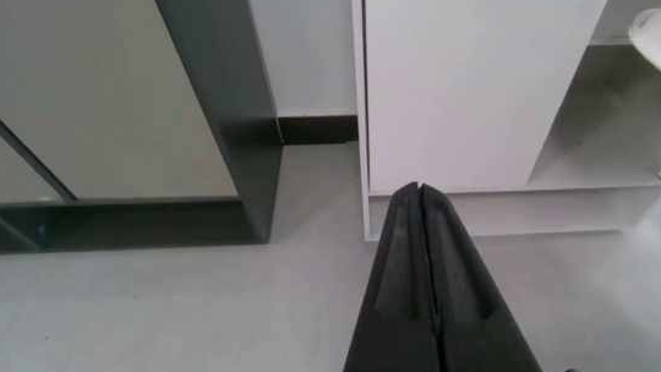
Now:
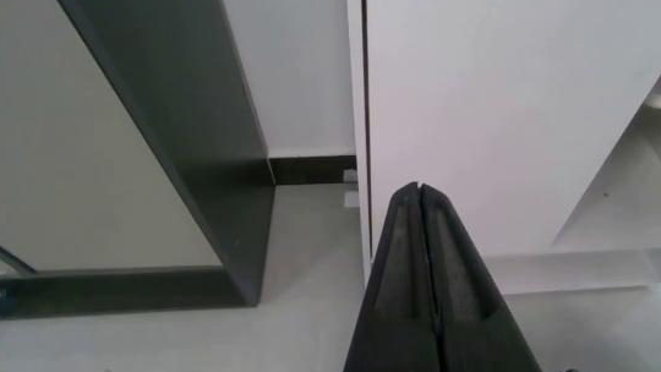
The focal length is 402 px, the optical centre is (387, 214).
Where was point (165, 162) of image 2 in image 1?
[197, 87]
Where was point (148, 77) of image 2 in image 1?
[186, 12]
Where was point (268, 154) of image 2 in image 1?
[277, 114]
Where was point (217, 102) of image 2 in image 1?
[236, 51]
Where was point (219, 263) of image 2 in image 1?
[236, 198]
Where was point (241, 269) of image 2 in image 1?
[255, 205]
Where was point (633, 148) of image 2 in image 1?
[605, 105]
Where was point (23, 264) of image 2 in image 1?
[68, 191]
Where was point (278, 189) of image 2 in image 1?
[285, 148]
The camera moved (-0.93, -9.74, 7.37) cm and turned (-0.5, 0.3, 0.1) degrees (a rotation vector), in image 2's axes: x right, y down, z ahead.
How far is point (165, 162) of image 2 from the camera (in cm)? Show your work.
In image 1: (197, 87)
Lens distortion: small
Corrected for the turn = (197, 87) rotated by (0.5, -0.3, -0.1) degrees = (194, 83)
Parallax in y = 83 - 162 = -79 px
Pixels from centre = 83 - 214 = -131 px
Depth = (focal length · move down - pixels from centre · move ahead) / parallax = (402 · (-9.74) - (-131) · 7.37) / (-79) = (-3915.48 - (-965.47)) / (-79) = -2950.01 / (-79) = 37.3 cm
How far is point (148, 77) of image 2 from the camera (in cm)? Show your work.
In image 1: (186, 12)
Lens distortion: small
Corrected for the turn = (186, 12) rotated by (0.5, -0.3, -0.1) degrees = (182, 7)
Parallax in y = 7 - 77 = -70 px
Pixels from centre = 7 - 214 = -207 px
Depth = (focal length · move down - pixels from centre · move ahead) / parallax = (402 · (-9.74) - (-207) · 7.37) / (-70) = (-3915.48 - (-1525.59)) / (-70) = -2389.89 / (-70) = 34.1 cm
